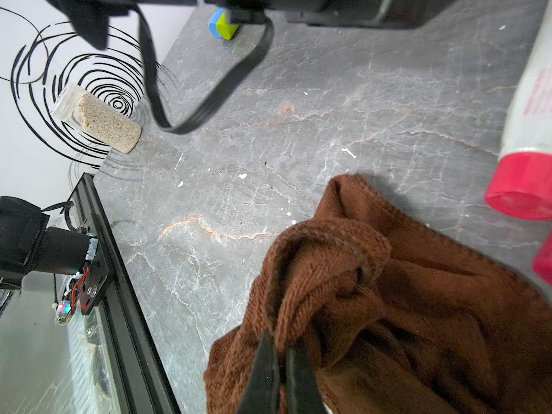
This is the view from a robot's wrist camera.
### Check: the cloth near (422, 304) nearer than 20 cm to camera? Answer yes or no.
Yes.

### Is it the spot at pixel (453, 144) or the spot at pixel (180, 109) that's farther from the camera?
The spot at pixel (180, 109).

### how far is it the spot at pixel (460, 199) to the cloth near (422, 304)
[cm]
6.3 cm.

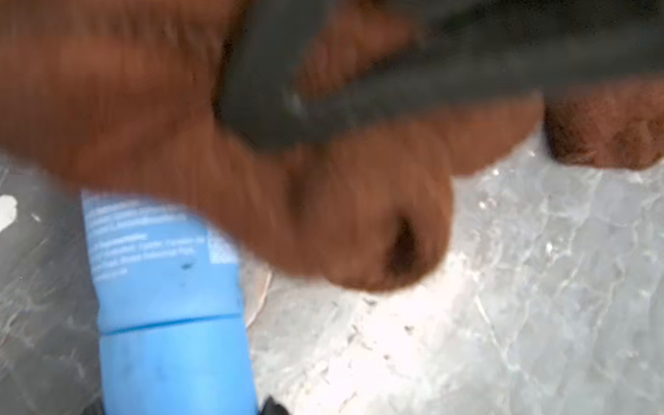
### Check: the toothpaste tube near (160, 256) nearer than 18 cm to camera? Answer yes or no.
Yes.

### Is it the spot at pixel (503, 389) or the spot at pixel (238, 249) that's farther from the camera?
The spot at pixel (503, 389).

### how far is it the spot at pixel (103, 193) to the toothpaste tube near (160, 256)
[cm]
1.6 cm.

